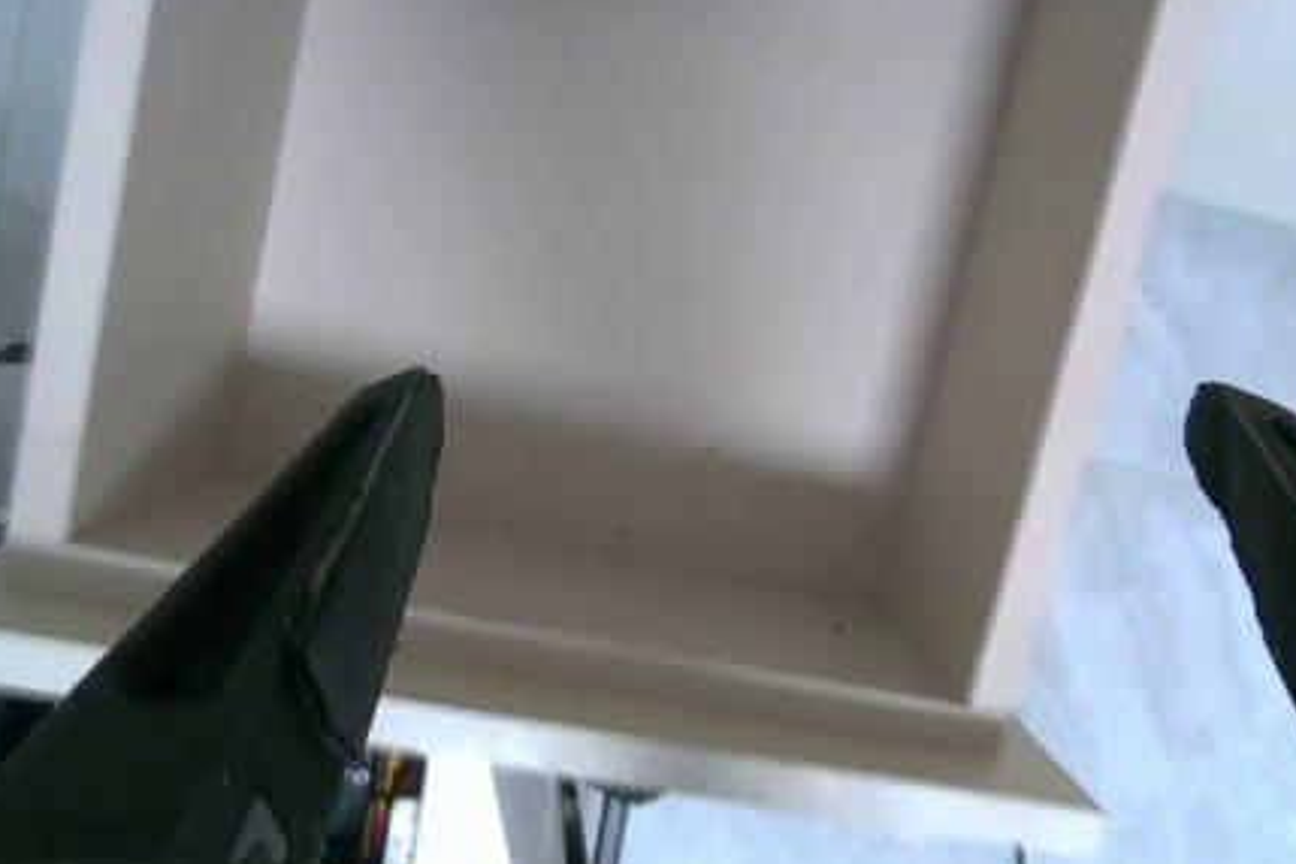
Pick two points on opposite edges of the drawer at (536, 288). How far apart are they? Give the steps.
True size: about 36.3 cm
Edges: (57, 221), (1110, 370)
Size in the image = sqrt((1110 - 57)^2 + (370 - 221)^2) = 1063 px
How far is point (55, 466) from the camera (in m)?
0.32
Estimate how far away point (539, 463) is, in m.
0.47
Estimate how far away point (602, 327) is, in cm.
47.7
